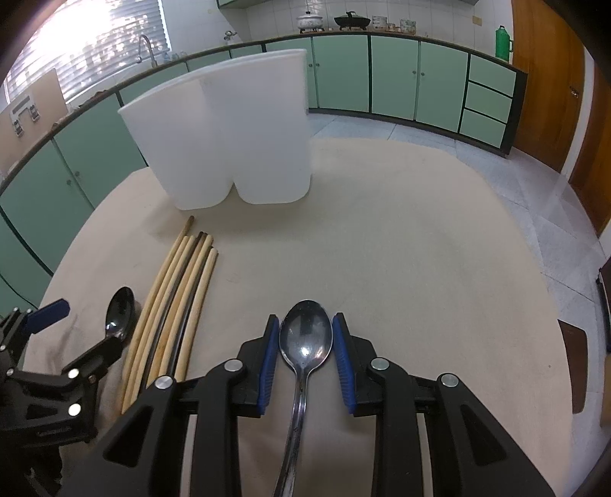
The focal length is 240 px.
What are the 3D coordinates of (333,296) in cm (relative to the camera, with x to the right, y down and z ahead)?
(1.6, 2.1, 13.3)

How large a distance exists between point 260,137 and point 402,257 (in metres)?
0.122

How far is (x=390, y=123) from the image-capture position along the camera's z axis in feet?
5.062

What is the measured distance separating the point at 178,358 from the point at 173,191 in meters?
0.144

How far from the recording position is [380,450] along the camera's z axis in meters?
0.041

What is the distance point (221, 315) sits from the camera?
133mm

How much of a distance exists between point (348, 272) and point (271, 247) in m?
0.056

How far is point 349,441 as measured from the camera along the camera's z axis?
8.4cm

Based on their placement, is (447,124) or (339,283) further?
(447,124)

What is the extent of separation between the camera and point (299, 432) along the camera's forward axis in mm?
88

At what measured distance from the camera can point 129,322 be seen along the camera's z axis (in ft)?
0.412

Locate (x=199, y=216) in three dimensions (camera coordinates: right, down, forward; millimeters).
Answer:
(-95, -39, 194)

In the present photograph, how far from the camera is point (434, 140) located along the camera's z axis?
1.329m

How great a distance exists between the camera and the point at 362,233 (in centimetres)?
16.1

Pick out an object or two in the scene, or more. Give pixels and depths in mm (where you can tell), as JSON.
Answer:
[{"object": "white two-compartment holder", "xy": [229, 133], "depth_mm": 138}, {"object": "brown chair", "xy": [573, 363]}, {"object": "table", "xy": [420, 248], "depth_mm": 147}, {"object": "metal spoon", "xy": [306, 340], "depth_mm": 113}]

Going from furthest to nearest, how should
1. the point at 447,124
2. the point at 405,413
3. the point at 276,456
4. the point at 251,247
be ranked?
the point at 447,124
the point at 251,247
the point at 276,456
the point at 405,413

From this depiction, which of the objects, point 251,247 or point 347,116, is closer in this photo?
point 251,247

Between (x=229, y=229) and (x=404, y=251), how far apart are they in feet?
0.431
